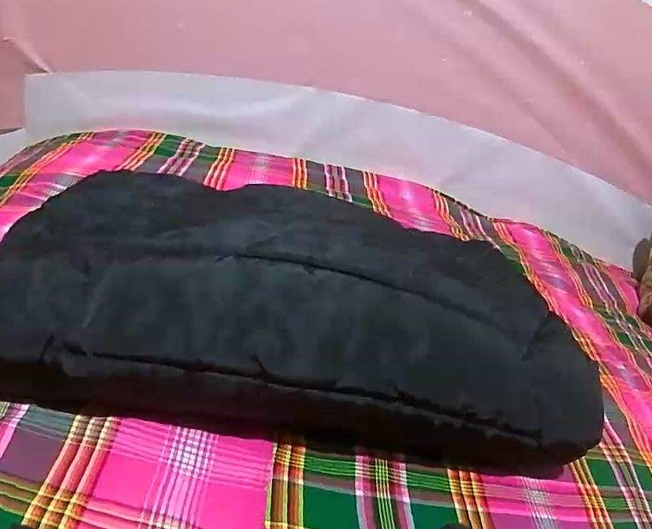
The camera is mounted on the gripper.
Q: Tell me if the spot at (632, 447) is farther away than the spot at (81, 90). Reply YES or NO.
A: NO
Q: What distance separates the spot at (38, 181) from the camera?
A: Roughly 61 centimetres
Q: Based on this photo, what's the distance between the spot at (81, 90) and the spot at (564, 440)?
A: Roughly 100 centimetres
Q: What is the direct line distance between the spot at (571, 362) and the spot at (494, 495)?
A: Roughly 13 centimetres
